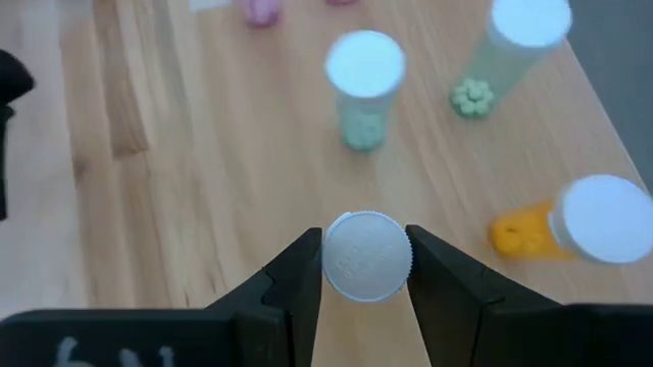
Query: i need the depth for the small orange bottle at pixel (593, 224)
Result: 9.7 centimeters, roughly.
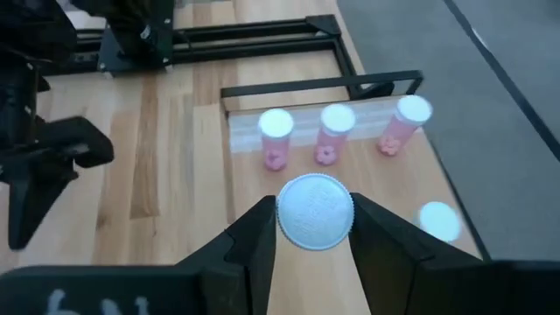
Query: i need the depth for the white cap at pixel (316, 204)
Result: 9.1 centimeters, roughly.
